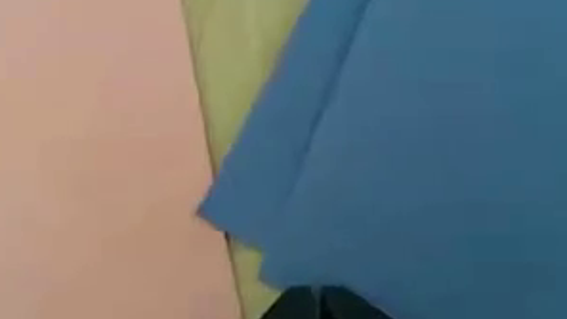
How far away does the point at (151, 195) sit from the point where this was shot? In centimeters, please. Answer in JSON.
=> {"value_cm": 11.8}
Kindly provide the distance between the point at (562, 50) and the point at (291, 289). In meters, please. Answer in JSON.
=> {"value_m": 0.066}
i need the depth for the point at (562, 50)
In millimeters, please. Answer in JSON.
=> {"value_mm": 117}
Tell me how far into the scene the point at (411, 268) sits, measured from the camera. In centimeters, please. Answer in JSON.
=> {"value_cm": 11.0}
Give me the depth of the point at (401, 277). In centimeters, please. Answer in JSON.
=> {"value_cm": 11.0}
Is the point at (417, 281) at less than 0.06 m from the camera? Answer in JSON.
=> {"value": false}
